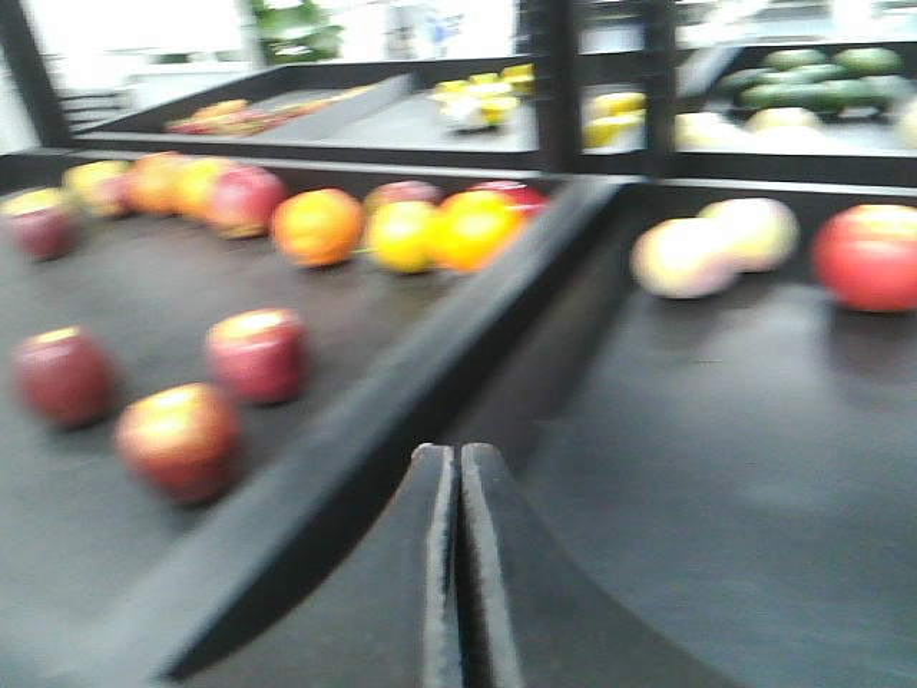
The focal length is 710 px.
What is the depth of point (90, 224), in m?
1.143
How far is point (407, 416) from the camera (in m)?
0.468
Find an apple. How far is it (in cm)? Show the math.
Position in the image: (62, 369)
Edge pixels: (52, 332), (78, 426)
Size in pixels = √((78 − 52)² + (426 − 332)²) = 98 px
Physical size ≈ 8.1 cm
Depth = focal length × physical size / size in pixels = 710 × 8.1 / 98 = 58.7 cm
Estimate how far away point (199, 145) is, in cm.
126.9
